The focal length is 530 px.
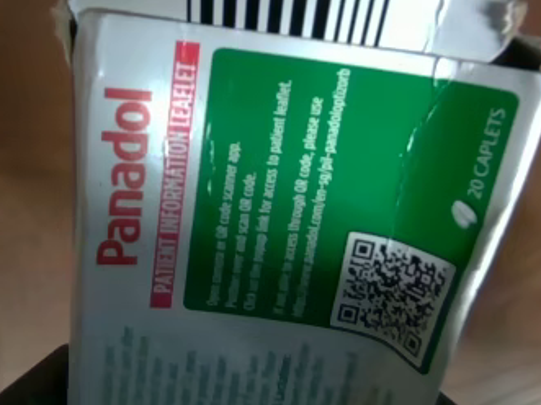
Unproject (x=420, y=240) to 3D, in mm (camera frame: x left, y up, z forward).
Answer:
(-18, -5, 67)

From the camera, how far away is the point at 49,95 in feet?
1.040

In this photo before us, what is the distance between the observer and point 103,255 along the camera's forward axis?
64mm

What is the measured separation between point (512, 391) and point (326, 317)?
1.638ft

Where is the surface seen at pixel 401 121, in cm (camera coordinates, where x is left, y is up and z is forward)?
(-1.5, 0.9, 6.3)

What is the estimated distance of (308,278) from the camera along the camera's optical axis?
0.224 ft

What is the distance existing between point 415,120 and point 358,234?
15 millimetres

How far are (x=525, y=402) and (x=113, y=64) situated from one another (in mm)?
545

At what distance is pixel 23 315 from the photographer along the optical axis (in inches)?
11.56

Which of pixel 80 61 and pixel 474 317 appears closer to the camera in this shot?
pixel 80 61

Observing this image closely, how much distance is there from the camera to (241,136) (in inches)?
2.46

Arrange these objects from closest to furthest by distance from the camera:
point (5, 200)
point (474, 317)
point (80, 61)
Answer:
point (80, 61) < point (5, 200) < point (474, 317)

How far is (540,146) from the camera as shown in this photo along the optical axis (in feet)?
1.884

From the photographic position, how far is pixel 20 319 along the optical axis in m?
0.292

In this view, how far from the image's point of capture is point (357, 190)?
0.065 m

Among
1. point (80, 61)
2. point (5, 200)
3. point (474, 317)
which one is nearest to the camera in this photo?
point (80, 61)

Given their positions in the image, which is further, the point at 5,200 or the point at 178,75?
the point at 5,200

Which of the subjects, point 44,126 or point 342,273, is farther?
point 44,126

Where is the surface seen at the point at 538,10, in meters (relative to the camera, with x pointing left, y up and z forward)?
(-0.301, 0.218, 0.623)

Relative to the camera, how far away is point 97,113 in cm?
6.0

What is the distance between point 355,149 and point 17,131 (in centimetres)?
29.1
